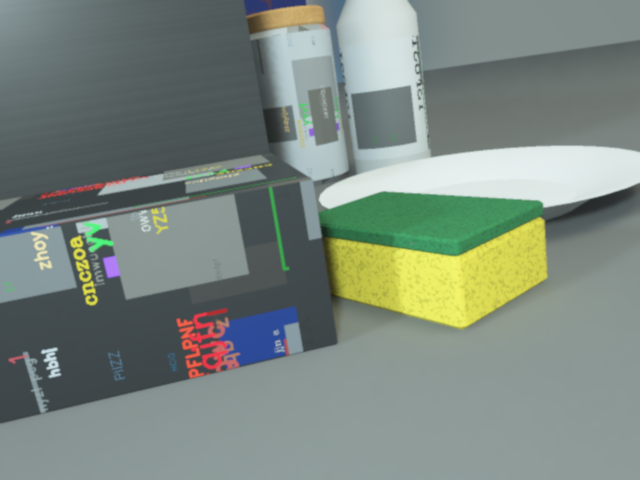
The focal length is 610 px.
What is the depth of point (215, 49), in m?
0.36
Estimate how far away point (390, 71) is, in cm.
50.6
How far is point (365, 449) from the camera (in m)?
0.15
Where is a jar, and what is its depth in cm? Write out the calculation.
Pixel: (299, 90)
Edges: (285, 8), (315, 185)
Size in the image = √((315 - 285)² + (185 - 8)²) = 180 px
Physical size ≈ 14.6 cm
Depth = focal length · physical size / size in the image = 610 · 14.6 / 180 = 49.5 cm
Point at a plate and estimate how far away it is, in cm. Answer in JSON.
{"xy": [503, 176], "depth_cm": 42.8}
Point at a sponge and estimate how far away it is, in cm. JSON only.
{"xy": [434, 253], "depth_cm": 21.1}
